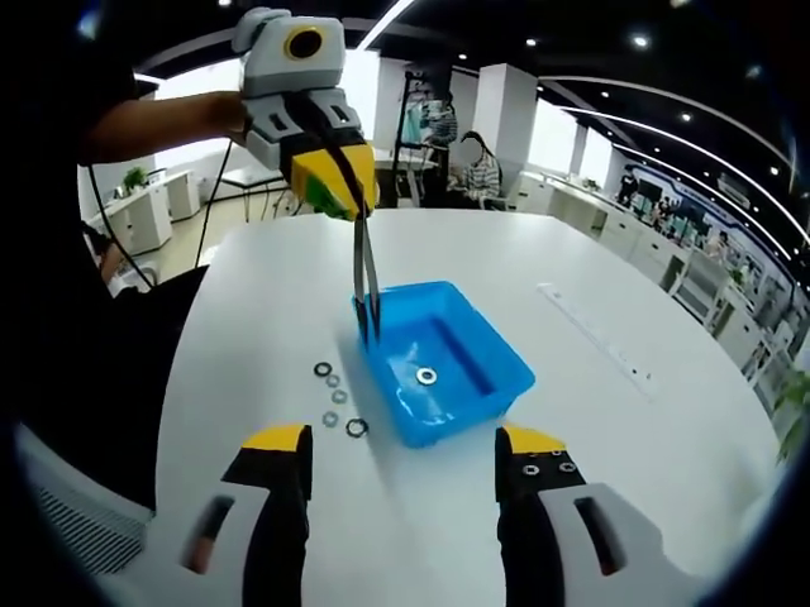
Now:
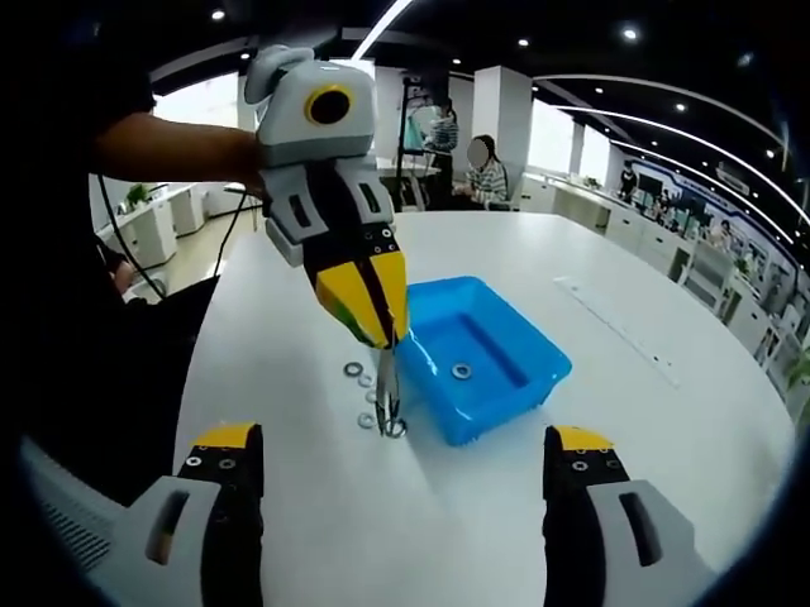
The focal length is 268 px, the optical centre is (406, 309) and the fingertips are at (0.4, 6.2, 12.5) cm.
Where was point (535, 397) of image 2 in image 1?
[499, 406]
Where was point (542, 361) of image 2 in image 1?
[506, 371]
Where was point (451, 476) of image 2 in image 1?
[406, 478]
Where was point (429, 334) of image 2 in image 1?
[398, 337]
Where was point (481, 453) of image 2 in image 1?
[440, 458]
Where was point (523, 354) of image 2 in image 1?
[490, 363]
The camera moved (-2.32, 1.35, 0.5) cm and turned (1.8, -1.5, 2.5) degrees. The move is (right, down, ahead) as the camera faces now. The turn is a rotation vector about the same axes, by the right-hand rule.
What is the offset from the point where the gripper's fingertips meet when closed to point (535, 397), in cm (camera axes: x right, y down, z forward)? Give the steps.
Same point in image 1: (499, 406)
Lens distortion: too large to triangulate
Depth ≈ 18.7 cm
Right of the camera ≈ 10.3 cm
Down from the camera ≈ 7.1 cm
Offset = (right, down, depth) - fingertips = (10.3, 7.1, 18.7) - (0.4, 6.2, 12.5) = (9.9, 0.9, 6.2) cm
Between the fingers? no
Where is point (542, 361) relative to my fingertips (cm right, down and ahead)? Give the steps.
Same point in image 1: (506, 371)
Lens distortion: too large to triangulate
Depth ≈ 22.7 cm
Right of the camera ≈ 12.9 cm
Down from the camera ≈ 4.9 cm
Offset = (right, down, depth) - fingertips = (12.9, 4.9, 22.7) - (0.4, 6.2, 12.5) = (12.5, -1.3, 10.2) cm
Between the fingers? no
